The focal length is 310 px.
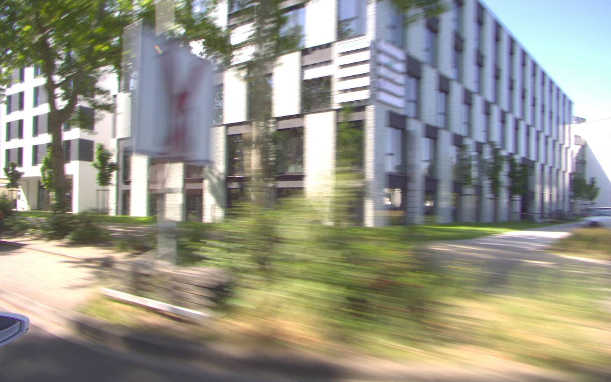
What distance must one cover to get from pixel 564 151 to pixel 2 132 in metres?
76.5

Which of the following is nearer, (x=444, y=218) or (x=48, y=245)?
(x=48, y=245)

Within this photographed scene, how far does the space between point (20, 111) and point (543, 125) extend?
63670mm

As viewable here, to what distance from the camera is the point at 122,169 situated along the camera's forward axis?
2692 cm

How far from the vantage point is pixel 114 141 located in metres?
27.4

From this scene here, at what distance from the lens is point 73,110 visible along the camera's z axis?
11.7 metres

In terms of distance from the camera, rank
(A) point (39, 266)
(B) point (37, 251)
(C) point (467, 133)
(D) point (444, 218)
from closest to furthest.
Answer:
(A) point (39, 266) → (B) point (37, 251) → (D) point (444, 218) → (C) point (467, 133)

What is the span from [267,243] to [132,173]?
25544 millimetres

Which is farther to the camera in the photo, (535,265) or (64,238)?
(64,238)

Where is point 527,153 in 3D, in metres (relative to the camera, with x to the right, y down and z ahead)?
(25.81, -4.87, 36.32)

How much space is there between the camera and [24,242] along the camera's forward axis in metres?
9.55

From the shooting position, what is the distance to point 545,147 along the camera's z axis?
1646 inches

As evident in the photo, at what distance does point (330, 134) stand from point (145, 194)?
16.6 meters

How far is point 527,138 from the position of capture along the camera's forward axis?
3632 centimetres

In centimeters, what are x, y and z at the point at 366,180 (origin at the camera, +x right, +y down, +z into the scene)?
(326, -86, 1696)

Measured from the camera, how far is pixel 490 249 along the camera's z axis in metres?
8.84

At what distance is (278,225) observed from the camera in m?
5.05

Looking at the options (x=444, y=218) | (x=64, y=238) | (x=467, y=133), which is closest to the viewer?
(x=64, y=238)

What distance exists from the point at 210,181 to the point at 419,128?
14.5 meters

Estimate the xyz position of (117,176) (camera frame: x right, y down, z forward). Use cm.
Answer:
(-1634, -172, 2710)

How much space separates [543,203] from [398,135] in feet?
102

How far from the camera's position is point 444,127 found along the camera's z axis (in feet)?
76.8

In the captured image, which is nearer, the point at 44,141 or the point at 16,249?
the point at 16,249
